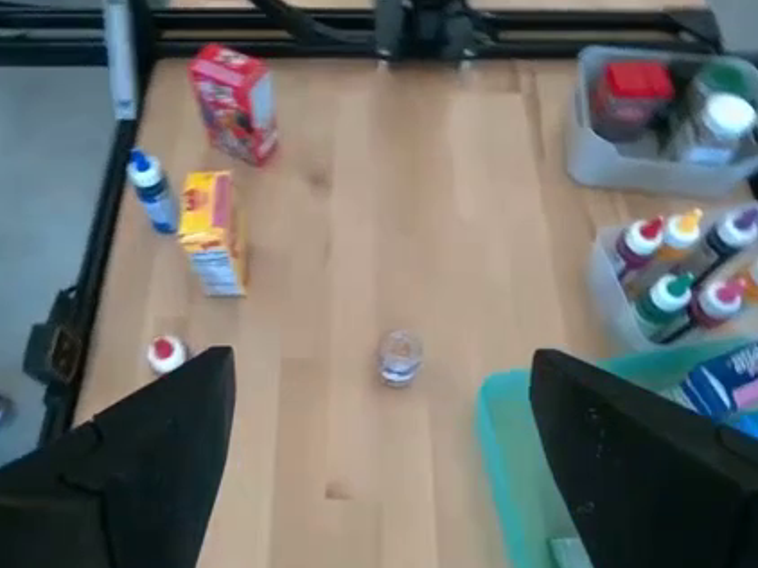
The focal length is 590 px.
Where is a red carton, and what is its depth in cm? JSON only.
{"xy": [232, 81], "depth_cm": 57.5}
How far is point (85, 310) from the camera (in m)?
0.59
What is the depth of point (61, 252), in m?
1.60
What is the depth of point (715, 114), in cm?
56.7
